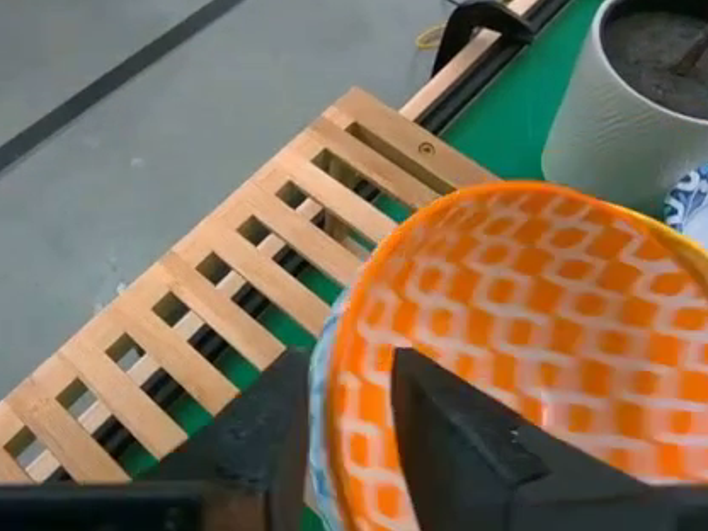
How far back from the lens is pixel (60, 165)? 56.1 inches
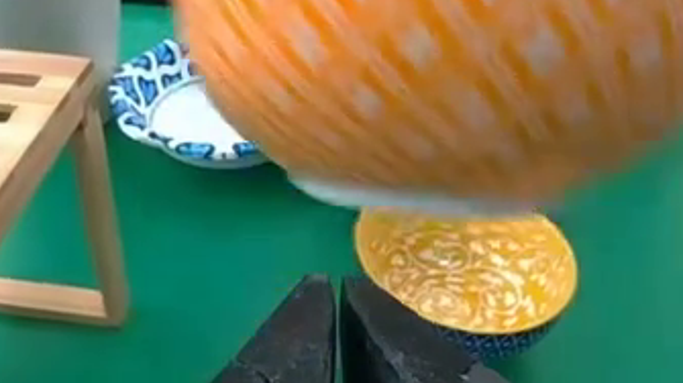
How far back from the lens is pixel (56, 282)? 15.6 inches
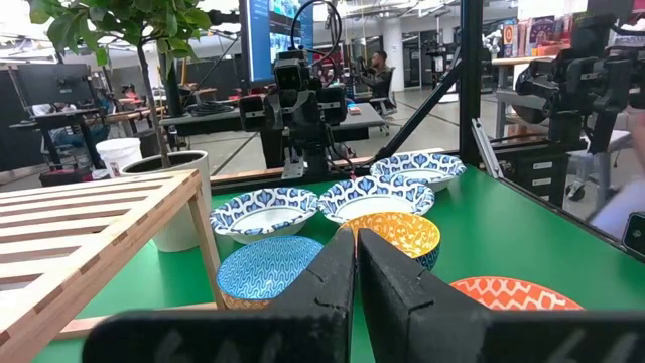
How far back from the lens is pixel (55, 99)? 140.3 inches
